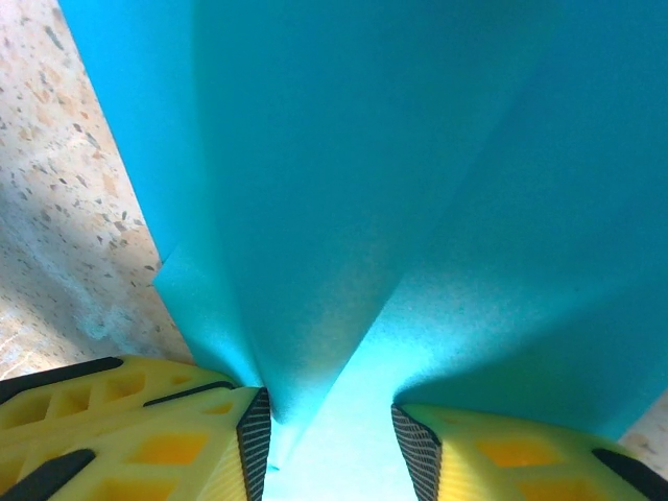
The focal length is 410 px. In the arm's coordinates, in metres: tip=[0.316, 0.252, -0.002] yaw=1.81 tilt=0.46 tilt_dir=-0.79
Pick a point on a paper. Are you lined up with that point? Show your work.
Paper: pixel (344, 188)
Going straight down, the gripper lands at: (343, 401)
Gap right in the picture ~ 0.000 m
Gap up in the picture ~ 0.057 m
Picture right, in the arm's axes = (cos(yaw), sin(yaw)) = (cos(1.81), sin(1.81)) = (-0.237, 0.972)
Picture up, in the arm's axes = (-sin(yaw), cos(yaw)) = (-0.972, -0.237)
Move = gap right * picture right + gap up * picture up = 0.000 * (-0.237, 0.972) + 0.057 * (-0.972, -0.237) = (-0.055, -0.014) m
Goal = tip + move = (0.316, 0.252) + (-0.055, -0.014) = (0.261, 0.238) m
Distance to move = sqrt((-0.055)**2 + (-0.014)**2) = 0.057 m
Lined up (within 0.02 m)? 0.057 >= 0.02, so no
